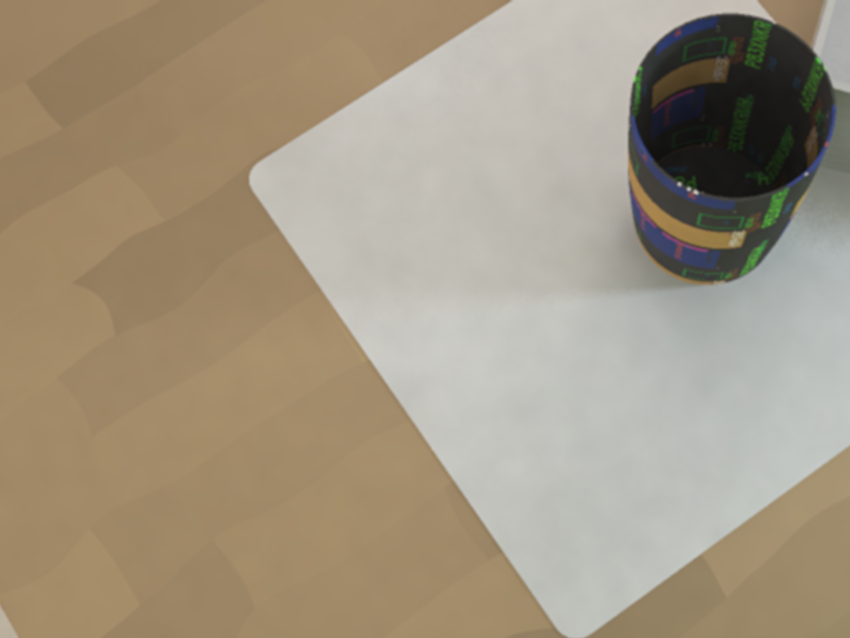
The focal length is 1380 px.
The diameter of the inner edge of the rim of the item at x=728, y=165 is 12.4 centimetres.
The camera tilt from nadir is 18 degrees.
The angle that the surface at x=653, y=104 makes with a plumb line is 2 degrees.
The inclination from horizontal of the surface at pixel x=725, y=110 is 86 degrees.
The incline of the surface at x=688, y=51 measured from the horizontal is 89 degrees.
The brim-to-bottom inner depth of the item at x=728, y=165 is 18.2 centimetres.
